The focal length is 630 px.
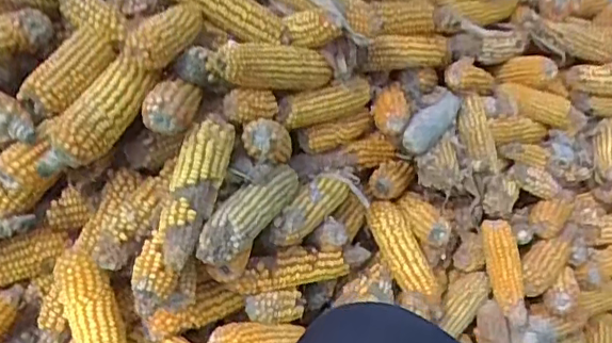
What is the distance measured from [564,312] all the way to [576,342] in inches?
3.25

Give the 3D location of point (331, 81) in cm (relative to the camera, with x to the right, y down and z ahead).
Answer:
(3.0, -10.6, 73.8)

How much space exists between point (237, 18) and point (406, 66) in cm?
24.9

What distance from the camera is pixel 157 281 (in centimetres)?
58.4

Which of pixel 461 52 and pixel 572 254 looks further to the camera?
pixel 572 254

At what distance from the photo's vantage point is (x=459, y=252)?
899mm

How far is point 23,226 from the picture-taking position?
2.058 feet

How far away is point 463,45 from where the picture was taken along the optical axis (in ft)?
2.891

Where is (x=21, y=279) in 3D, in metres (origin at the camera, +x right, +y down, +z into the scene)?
(-0.299, 0.114, 0.659)

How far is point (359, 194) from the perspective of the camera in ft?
2.631

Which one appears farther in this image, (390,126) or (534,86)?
(534,86)

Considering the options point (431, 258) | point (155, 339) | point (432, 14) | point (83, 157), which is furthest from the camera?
point (431, 258)

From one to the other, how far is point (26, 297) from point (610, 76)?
36.54 inches

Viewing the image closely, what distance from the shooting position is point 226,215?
0.616 metres

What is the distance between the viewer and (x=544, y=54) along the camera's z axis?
960mm

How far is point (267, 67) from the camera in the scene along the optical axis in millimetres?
645

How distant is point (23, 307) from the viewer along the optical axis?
2.140 ft

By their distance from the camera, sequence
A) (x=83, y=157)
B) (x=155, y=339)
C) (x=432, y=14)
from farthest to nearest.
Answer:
(x=432, y=14), (x=155, y=339), (x=83, y=157)

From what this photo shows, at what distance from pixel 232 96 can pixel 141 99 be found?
9.6cm

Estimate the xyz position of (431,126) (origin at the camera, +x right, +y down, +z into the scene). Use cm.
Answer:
(16.6, -6.0, 83.0)

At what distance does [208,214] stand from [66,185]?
0.177 m

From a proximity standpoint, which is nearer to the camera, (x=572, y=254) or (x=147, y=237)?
(x=147, y=237)

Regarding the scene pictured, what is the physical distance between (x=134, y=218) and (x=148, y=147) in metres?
0.095
